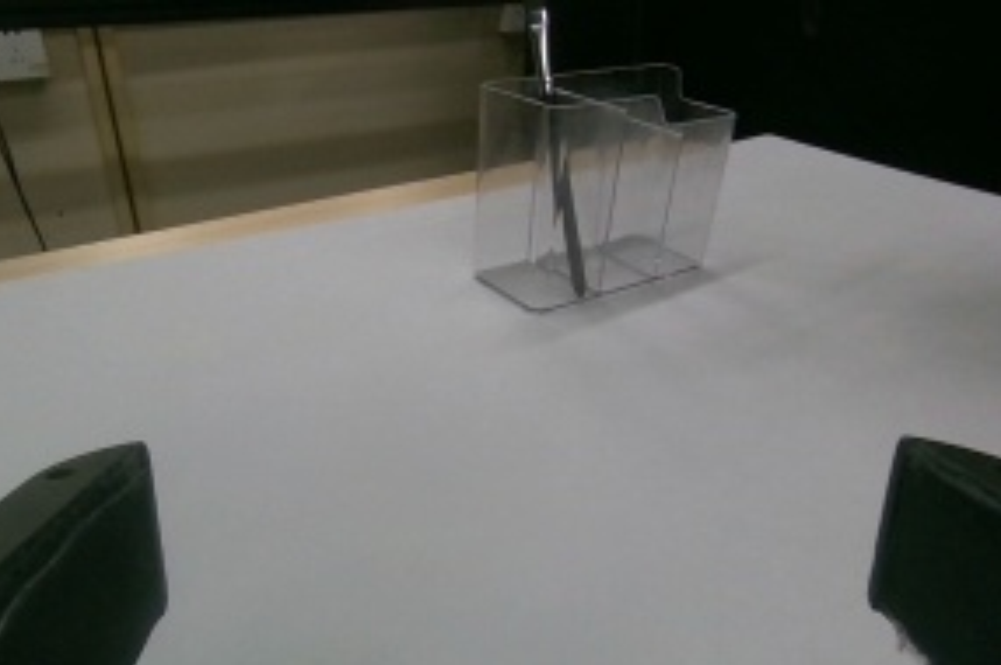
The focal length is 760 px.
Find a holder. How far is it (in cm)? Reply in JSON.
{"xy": [652, 166], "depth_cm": 37.1}
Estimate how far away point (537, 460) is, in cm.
28.5
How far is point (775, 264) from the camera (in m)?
0.446
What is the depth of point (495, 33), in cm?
172.5
